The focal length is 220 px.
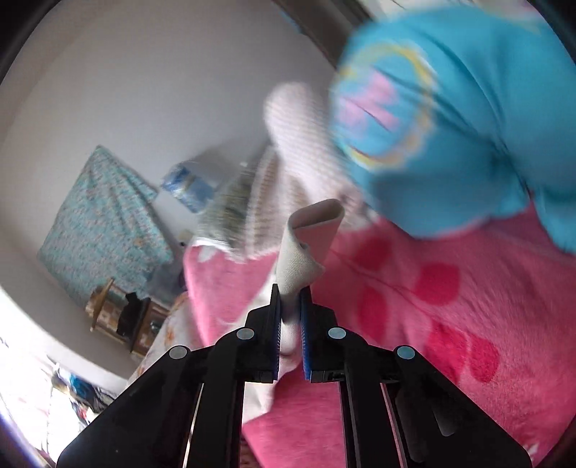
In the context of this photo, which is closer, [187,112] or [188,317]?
[188,317]

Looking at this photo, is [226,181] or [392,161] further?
[226,181]

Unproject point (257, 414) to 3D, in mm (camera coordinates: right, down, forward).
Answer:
(-42, 206, 191)

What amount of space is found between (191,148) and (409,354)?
74.15 inches

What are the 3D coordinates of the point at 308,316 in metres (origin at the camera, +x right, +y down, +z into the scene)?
(0.006, 0.033, 0.087)

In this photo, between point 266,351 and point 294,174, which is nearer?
point 266,351

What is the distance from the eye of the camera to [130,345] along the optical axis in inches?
37.30

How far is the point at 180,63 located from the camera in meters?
1.246

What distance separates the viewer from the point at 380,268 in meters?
0.223

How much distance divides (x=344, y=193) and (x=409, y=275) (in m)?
0.123

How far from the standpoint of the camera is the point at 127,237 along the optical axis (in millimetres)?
1444

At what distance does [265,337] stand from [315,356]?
0.81 inches

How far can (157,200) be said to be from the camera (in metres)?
1.532

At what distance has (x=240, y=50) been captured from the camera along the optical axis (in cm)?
144.1

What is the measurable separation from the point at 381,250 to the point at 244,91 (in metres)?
1.959

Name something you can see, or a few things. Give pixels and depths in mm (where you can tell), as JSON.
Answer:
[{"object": "sleeve cuff", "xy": [313, 234]}, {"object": "pink fleece blanket", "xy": [450, 306], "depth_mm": 154}]

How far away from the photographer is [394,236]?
23.7 centimetres

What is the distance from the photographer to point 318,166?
0.875 feet
